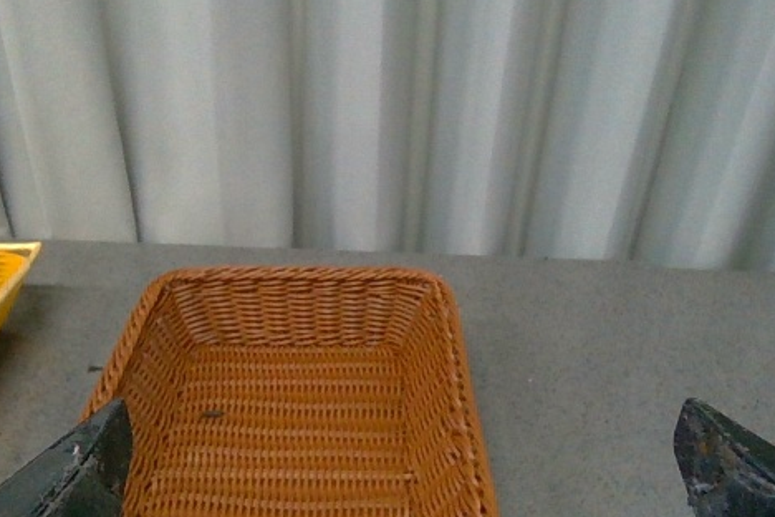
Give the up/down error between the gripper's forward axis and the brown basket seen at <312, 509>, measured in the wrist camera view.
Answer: Down: 26.7 centimetres
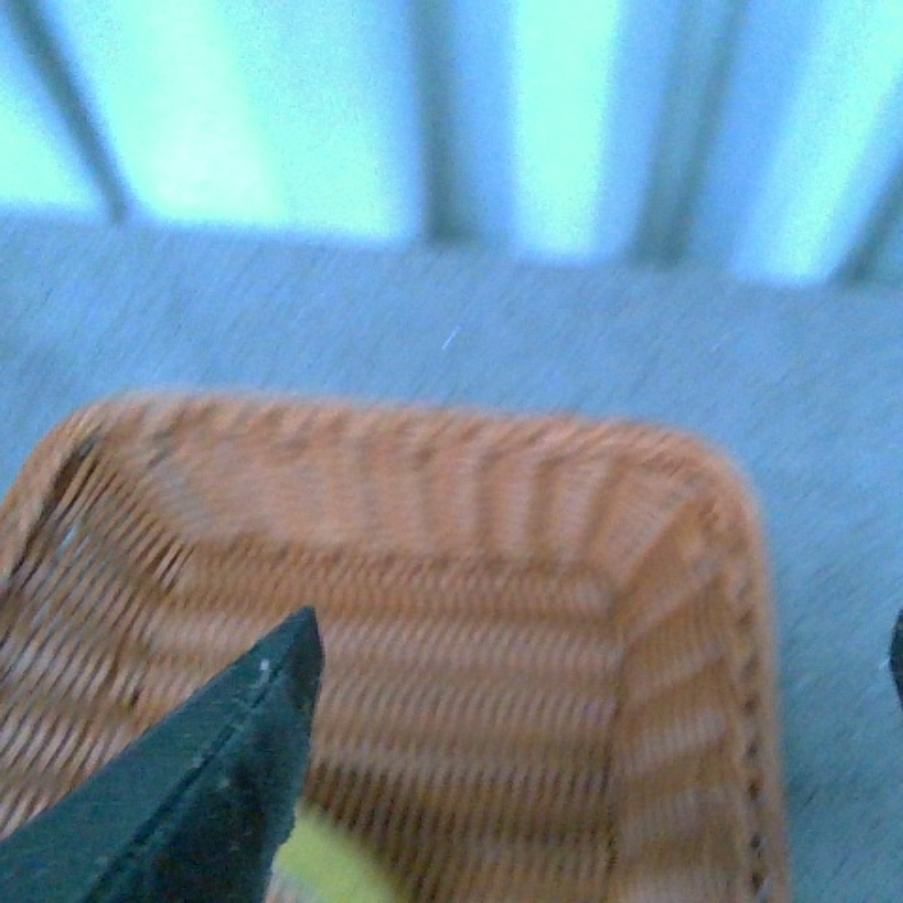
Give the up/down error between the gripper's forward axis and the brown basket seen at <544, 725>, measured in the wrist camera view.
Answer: Down: 14.0 centimetres
